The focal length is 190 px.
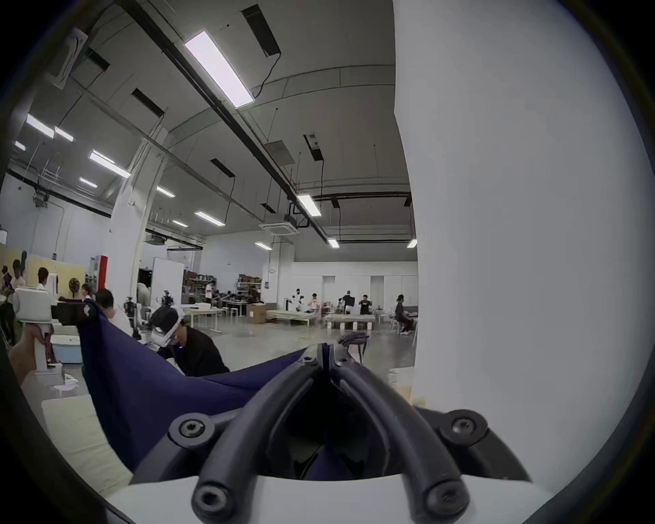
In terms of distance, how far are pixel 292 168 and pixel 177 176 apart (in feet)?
15.217

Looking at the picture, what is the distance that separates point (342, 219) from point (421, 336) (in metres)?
9.109

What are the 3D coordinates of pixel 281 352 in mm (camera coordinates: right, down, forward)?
(-1042, 2033, 3997)

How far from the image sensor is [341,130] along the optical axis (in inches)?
166.89

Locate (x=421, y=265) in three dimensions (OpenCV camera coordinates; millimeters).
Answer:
(611, 22, 1171)

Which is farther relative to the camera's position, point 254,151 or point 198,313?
point 198,313

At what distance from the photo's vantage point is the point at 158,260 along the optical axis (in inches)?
153.88

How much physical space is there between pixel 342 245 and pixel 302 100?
6.767m

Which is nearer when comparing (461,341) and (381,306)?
(461,341)

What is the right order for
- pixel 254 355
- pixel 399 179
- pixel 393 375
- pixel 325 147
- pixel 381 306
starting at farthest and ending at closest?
pixel 381 306
pixel 399 179
pixel 325 147
pixel 254 355
pixel 393 375

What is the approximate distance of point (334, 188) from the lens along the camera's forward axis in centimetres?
682.2

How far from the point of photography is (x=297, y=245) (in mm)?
9489

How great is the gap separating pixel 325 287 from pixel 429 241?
8.142m

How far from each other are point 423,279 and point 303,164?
18.934 ft

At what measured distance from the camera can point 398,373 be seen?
281.1 cm

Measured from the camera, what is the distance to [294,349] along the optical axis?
14.226 feet

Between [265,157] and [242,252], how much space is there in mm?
7741

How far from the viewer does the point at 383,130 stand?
4.100m

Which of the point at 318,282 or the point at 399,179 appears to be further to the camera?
the point at 318,282

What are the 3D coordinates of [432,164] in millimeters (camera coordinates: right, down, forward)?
(535, -504, 821)

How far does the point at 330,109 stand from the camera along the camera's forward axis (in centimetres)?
355.5

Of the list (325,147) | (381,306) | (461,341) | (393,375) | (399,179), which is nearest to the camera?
(461,341)

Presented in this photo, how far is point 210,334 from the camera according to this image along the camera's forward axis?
15.510 feet
